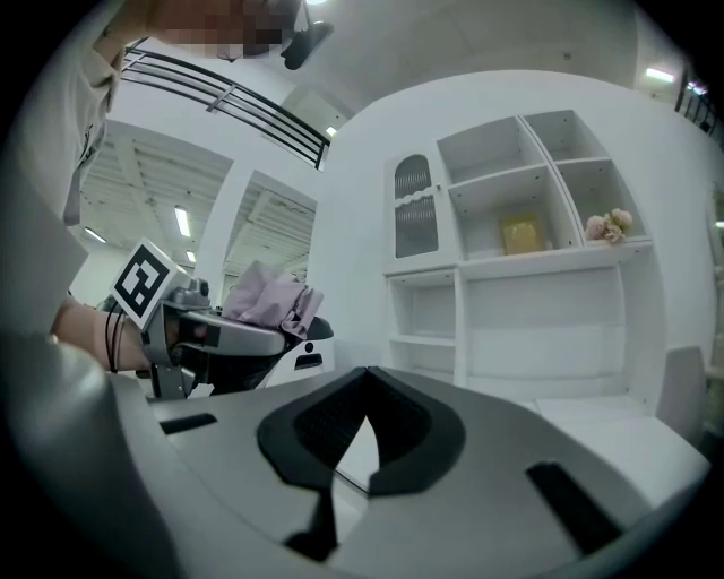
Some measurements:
- Can you see whether the umbrella seen at (269, 299) or point (358, 202) is farther from the camera?
- Point (358, 202) lies farther out.
- Can you see whether point (225, 348) or point (465, 281) is farther from the camera?
- Point (465, 281) lies farther out.
- Can you see whether point (274, 351) or point (293, 137) is farther from the camera?
- Point (293, 137) lies farther out.
- Can you see whether point (258, 200) or point (330, 302) is farther from the camera?
- Point (258, 200) lies farther out.
- What's the length of the vector from point (225, 348) to the umbrella seen at (269, 299)?
- About 58 millimeters apart.
- Please give distance of point (293, 137) from point (358, 202).
- I get 1664 millimeters.
